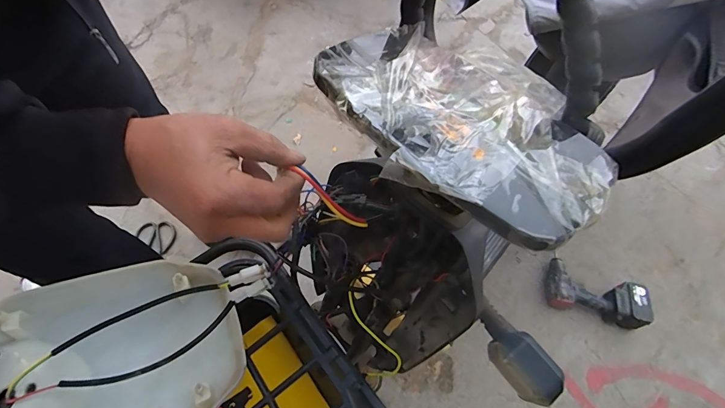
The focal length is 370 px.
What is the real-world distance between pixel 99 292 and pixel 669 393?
49.81 inches

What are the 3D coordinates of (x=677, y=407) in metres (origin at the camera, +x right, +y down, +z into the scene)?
(0.771, 0.500, 0.968)

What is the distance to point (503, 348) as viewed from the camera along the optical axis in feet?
0.991

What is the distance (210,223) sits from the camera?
24.5cm

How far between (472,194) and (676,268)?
4.470 ft

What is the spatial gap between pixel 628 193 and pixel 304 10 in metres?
1.388

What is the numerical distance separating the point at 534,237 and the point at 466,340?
901 millimetres

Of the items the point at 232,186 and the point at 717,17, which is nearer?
the point at 232,186

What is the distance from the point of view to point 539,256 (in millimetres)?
1144

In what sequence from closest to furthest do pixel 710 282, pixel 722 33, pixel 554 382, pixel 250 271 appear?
pixel 554 382, pixel 250 271, pixel 722 33, pixel 710 282

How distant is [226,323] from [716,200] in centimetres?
163.5

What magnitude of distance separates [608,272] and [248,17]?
159.4 cm

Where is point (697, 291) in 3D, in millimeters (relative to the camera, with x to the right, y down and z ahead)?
(973, 255, 1157)

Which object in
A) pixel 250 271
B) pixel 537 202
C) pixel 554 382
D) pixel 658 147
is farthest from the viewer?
pixel 250 271

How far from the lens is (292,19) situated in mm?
1534

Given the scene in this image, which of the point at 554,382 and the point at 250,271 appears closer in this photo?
the point at 554,382

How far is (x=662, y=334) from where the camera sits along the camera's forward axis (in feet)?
3.516

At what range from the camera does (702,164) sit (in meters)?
1.344

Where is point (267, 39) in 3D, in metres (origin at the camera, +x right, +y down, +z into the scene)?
(-0.381, -0.649, 1.464)

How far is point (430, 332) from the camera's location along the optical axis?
0.360 meters

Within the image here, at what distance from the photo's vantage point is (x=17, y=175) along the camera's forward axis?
0.210 m

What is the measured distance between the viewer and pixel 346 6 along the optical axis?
162.8 cm

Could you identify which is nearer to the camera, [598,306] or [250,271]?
[250,271]
